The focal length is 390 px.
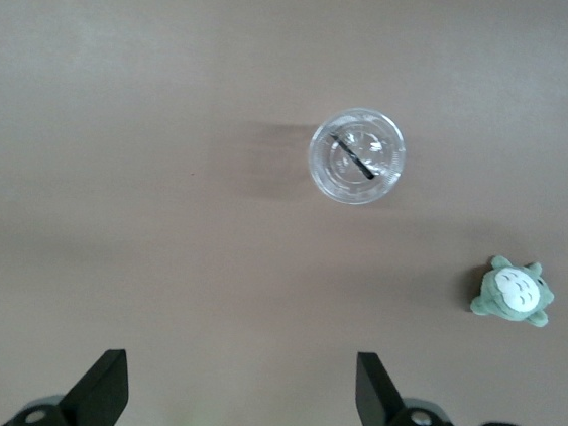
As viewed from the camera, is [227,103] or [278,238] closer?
[227,103]

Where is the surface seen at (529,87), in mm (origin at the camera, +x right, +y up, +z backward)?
(329, 169, -534)

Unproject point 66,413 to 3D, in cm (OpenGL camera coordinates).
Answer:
(-6.4, -5.9, -11.0)

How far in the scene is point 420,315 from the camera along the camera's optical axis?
0.613 metres

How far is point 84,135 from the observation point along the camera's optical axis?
526mm

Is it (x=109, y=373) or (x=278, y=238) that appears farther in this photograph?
(x=278, y=238)

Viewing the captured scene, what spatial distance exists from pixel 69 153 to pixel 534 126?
644 millimetres

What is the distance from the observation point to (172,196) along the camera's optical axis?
21.70 inches

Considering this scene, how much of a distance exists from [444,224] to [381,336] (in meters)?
0.200

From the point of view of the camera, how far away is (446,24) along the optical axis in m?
0.511

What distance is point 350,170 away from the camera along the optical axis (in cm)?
41.5

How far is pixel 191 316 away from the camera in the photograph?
0.599m

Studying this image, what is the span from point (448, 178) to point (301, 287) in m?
0.265

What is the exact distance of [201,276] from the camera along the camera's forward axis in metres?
0.583

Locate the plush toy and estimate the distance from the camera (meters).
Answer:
(514, 292), 0.541 meters

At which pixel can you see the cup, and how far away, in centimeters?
(356, 156), 41.1 centimeters

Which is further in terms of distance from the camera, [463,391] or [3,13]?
[463,391]

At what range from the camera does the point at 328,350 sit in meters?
0.622
